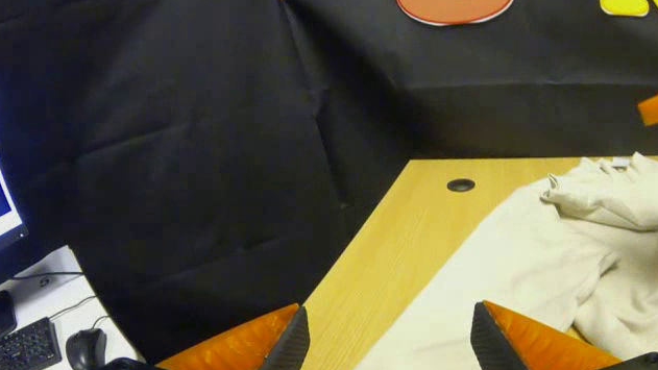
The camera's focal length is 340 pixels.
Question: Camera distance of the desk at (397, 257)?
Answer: 39.8 centimeters

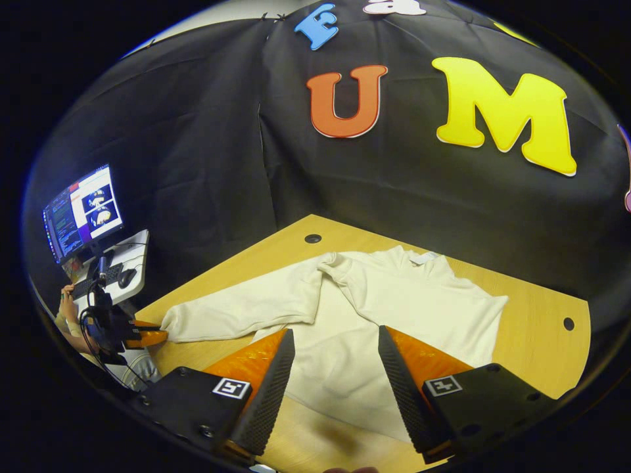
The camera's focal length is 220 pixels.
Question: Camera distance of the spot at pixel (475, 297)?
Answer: 36.1 centimeters

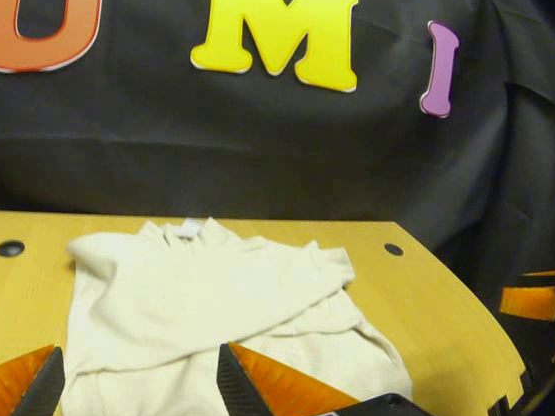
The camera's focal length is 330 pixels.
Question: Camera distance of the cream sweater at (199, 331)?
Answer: 32.3 centimeters

